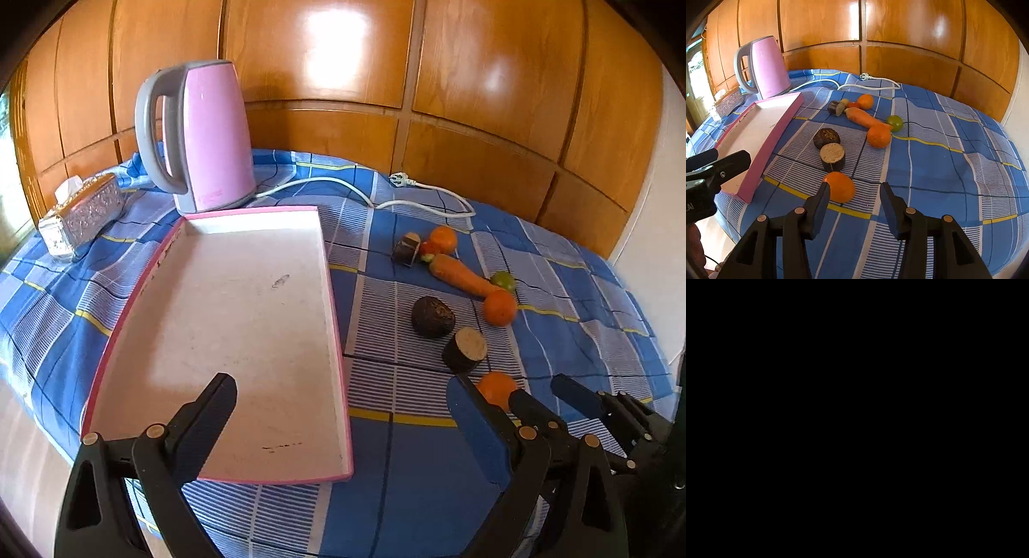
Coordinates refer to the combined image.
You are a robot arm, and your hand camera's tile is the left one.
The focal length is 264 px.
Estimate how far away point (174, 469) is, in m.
0.05
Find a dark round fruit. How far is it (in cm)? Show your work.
Position in the image: (432, 317)
Edge pixels: (434, 296), (434, 340)
Size in the image = 340 - 296 = 44 px
Real size ~ 4.0 cm
Depth = focal length * real size / size in the image = 264 * 4.0 / 44 = 24.0 cm
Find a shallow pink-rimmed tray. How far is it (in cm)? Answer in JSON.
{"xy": [334, 343], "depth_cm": 18.3}
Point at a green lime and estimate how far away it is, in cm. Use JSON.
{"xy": [502, 281], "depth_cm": 27.7}
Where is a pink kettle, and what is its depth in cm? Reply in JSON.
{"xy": [210, 138], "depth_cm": 27.6}
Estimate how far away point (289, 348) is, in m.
0.20
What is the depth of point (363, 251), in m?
0.32
